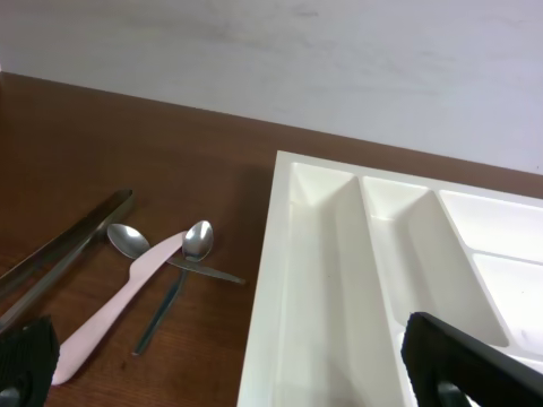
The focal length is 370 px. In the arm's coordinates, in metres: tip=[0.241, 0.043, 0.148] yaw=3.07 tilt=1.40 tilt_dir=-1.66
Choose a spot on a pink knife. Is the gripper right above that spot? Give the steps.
Pink knife: pixel (77, 348)
Where the gripper would land: below the picture
Gap right in the picture ≈ -0.087 m
Gap up in the picture ≈ 0.086 m
Picture right, in the arm's axes = (cos(yaw), sin(yaw)) = (cos(3.07), sin(3.07)) = (-0.997, 0.072)
Picture up, in the arm's axes = (-sin(yaw), cos(yaw)) = (-0.072, -0.997)
Move = gap right * picture right + gap up * picture up = -0.087 * (-0.997, 0.072) + 0.086 * (-0.072, -0.997) = (0.081, -0.092) m
Goal = tip + move = (0.241, 0.043) + (0.081, -0.092) = (0.322, -0.049) m
Distance to move = sqrt(0.081^2 + (-0.092)^2) = 0.123 m
Lined up (within 0.02 m)? 0.123 >= 0.02, so no
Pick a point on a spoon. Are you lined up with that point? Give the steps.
Spoon: pixel (198, 241)
Where the gripper would land: below the picture
Gap right in the picture ≈ -0.014 m
Gap up in the picture ≈ 0.191 m
Picture right, in the arm's axes = (cos(yaw), sin(yaw)) = (cos(3.07), sin(3.07)) = (-0.997, 0.072)
Picture up, in the arm's axes = (-sin(yaw), cos(yaw)) = (-0.072, -0.997)
Move = gap right * picture right + gap up * picture up = -0.014 * (-0.997, 0.072) + 0.191 * (-0.072, -0.997) = (0.000, -0.191) m
Goal = tip + move = (0.241, 0.043) + (0.000, -0.191) = (0.241, -0.148) m
Distance to move = sqrt(0.000^2 + (-0.191)^2) = 0.191 m
Lined up (within 0.02 m)? 0.191 >= 0.02, so no
